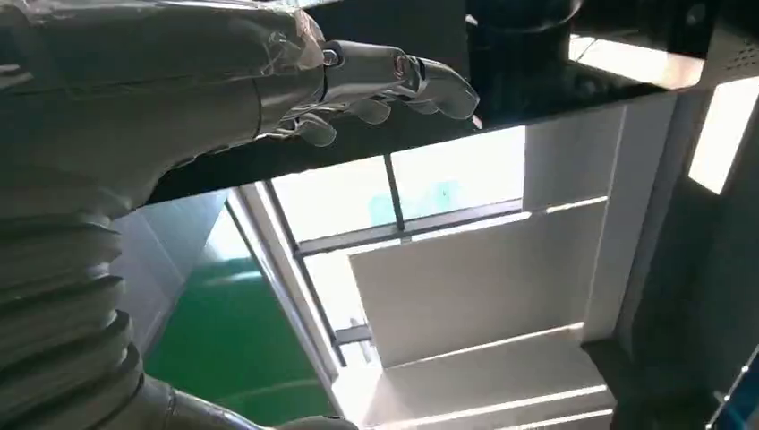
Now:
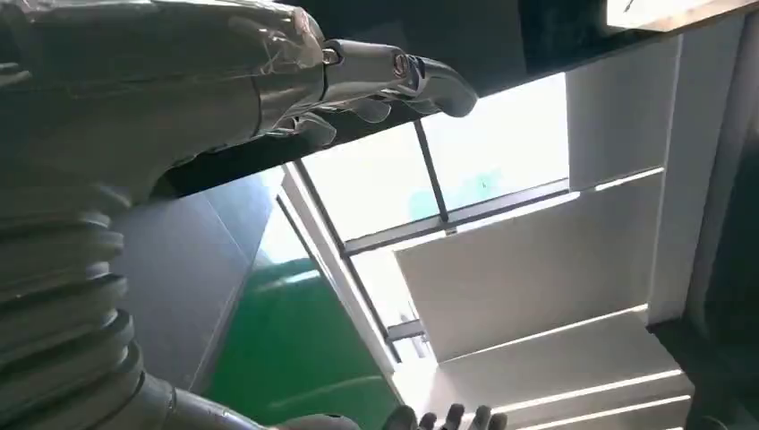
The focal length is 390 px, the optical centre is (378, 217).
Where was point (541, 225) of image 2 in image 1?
[493, 241]
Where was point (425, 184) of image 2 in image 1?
[386, 192]
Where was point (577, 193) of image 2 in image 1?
[529, 214]
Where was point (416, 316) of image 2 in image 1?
[365, 321]
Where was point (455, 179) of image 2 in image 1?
[414, 189]
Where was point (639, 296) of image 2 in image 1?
[576, 314]
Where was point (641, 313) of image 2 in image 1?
[576, 330]
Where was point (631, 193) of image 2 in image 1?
[577, 219]
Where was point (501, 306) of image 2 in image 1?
[448, 317]
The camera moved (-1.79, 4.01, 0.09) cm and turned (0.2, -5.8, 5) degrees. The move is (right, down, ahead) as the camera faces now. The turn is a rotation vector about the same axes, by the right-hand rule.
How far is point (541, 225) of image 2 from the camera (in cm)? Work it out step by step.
In image 1: (493, 241)
Lens distortion: small
With the camera's turn undone = (493, 241) rotated by (-0.2, 5.8, -5) degrees = (539, 231)
Parallax in y = 231 − 225 = 6 px, too small to triangulate
Depth by eye ≈ 249.2 cm
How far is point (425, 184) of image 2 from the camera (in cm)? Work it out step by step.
In image 1: (386, 192)
Lens distortion: small
With the camera's turn undone = (386, 192) rotated by (-0.2, 5.8, -5) degrees = (423, 191)
Parallax in y = 191 − 184 = 7 px, too small to triangulate
Depth by eye ≈ 243.0 cm
